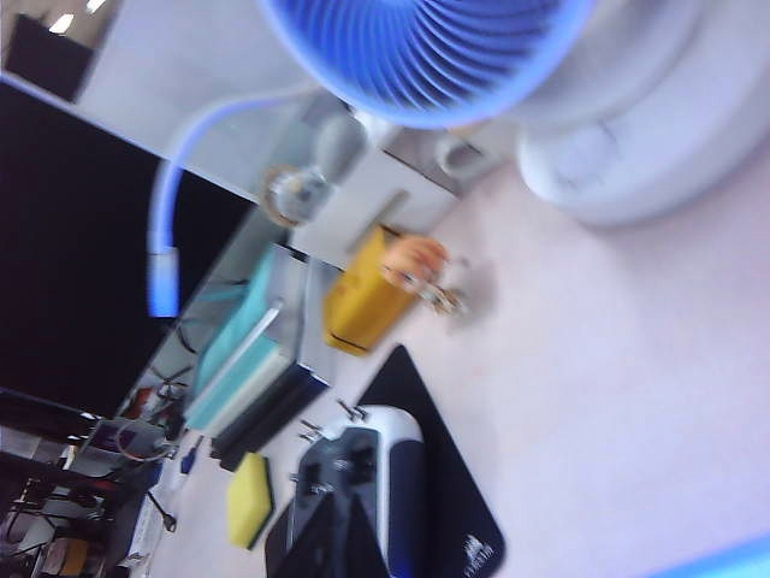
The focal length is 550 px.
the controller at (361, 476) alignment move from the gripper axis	left by 2 cm, down by 29 cm
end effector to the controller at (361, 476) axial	24 cm
